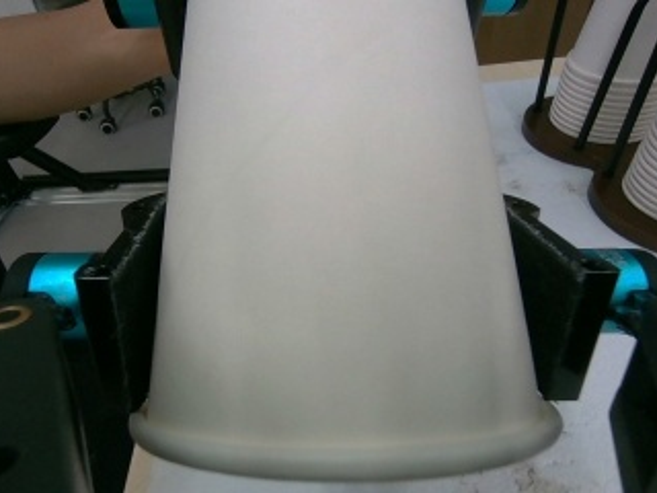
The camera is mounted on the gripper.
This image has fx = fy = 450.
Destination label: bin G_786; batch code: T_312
Operator: Please tell me the depth of pixel (x=313, y=259) as seen from the camera. I need it in centimetres. Reply in plain English.
Robot: Roughly 7.0 centimeters from the viewpoint.
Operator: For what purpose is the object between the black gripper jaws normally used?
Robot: It is normally used for holding a beverage.
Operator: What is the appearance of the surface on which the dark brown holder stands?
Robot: The holder stands on a whitish tabletop with faint marks.
Operator: Which is nearest the camera out of the cup at (x=331, y=237) and pixel (x=161, y=85)? Reply in plain English.
Robot: The cup at (x=331, y=237) is closer.
Operator: depth from camera for pixel (x=643, y=286)
I need it in centimetres. Reply in plain English.
Robot: Looks like 8.5 centimeters.
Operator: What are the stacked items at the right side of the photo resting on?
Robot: They are resting on a dark brown holder with upright black rods.
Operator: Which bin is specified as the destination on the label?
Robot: Bin G_786
Operator: Of pixel (x=419, y=307) and pixel (x=590, y=200), which sits deeper in the scene? Reply in plain English.
Robot: The farther one is pixel (x=590, y=200).
